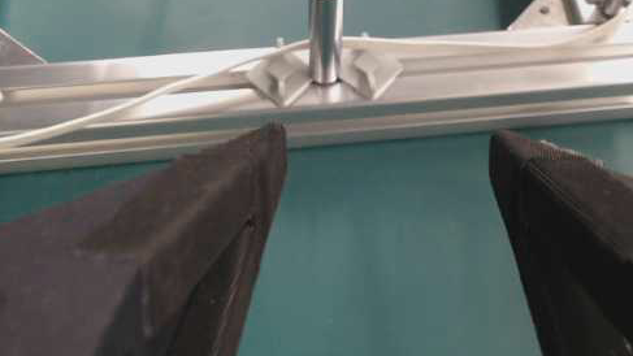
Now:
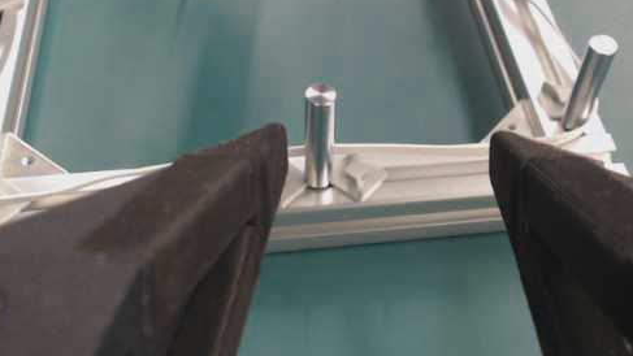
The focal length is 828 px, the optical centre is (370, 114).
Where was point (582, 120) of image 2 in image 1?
[626, 1]
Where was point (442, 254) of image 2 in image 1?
[461, 153]
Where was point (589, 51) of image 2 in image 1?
out of view
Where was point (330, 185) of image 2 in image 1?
[338, 80]
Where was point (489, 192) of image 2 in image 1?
[516, 89]
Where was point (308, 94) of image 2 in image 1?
out of view
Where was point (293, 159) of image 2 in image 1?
[296, 50]
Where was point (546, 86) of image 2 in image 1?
out of view
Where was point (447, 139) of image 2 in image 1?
[470, 19]
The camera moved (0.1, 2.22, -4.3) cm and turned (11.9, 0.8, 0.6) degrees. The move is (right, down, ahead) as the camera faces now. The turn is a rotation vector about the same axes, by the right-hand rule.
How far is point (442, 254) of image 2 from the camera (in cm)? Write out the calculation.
In image 1: (461, 153)
Lens distortion: small
Without the rotation = (461, 153) rotated by (-11.9, -0.8, -0.6) degrees = (453, 328)
Shift in y = 328 - 254 = 74 px
Pixels from centre = 328 - 114 = 214 px
Depth = (focal length * move down - pixels from centre * move ahead) / shift = (828 * 2.22 - 214 * (-4.3)) / 74 = (1838.16 - (-920.2)) / 74 = 2758.36 / 74 = 37.3 cm
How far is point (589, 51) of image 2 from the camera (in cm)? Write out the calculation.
In image 1: out of view, so can't triangulate
Estimated depth ~ 35.8 cm
